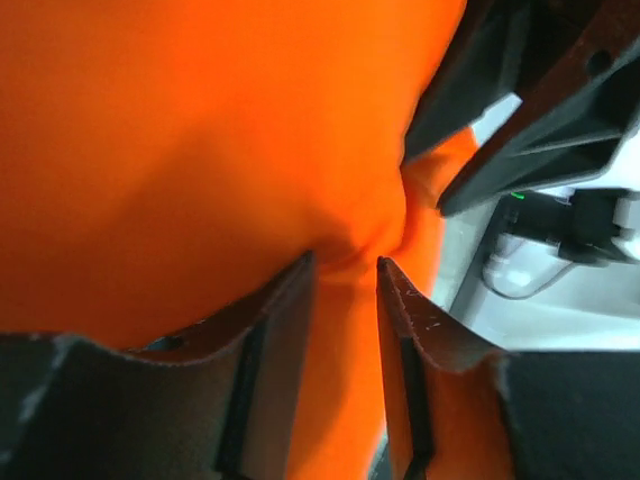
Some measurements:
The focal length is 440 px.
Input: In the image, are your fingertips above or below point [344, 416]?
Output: above
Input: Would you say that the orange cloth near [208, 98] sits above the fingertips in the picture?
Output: yes
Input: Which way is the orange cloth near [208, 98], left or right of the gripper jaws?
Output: left
